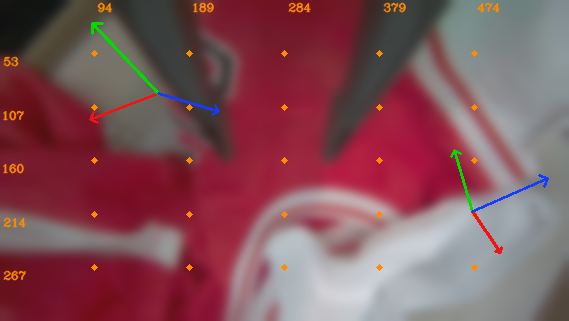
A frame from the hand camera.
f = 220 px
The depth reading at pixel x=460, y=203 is 4.4 inches.
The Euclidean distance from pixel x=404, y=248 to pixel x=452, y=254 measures 1.0 inches.
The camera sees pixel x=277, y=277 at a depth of 5.5 inches.
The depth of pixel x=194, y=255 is 5.5 inches.
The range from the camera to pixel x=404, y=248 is 4.8 inches.
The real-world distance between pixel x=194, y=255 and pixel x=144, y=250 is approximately 1.1 inches.
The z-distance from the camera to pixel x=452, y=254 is 4.6 inches.
